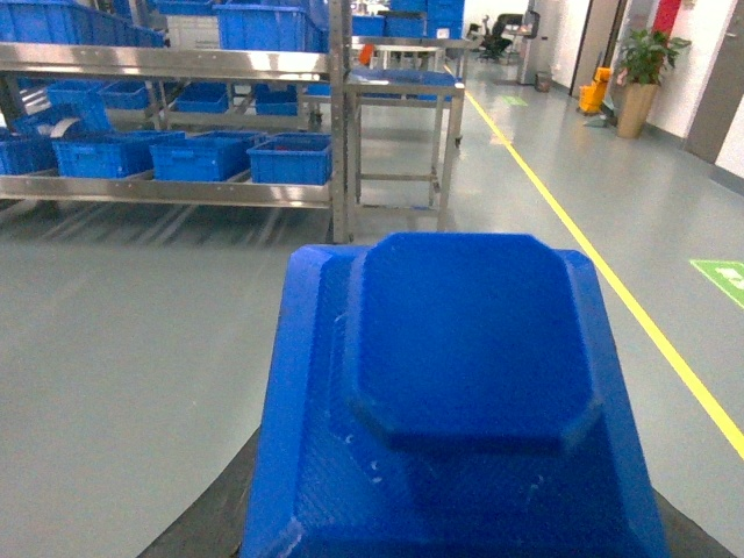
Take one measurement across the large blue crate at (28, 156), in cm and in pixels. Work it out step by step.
Actual size ≈ 16.5 cm
Endpoints: (28, 136), (28, 172)
Size in the image = 172 − 136 = 36 px
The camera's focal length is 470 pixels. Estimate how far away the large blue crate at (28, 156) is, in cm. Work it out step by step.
Distance from the camera = focal length × actual size ÷ size in the image = 470 × 16.5 ÷ 36 = 215.4 cm
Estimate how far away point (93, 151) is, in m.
2.14
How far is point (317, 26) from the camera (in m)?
2.07
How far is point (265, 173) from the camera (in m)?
2.13
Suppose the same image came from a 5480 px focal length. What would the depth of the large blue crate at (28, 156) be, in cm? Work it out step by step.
Distance from the camera = focal length × actual size ÷ size in the image = 5480 × 16.5 ÷ 36 = 2511.7 cm
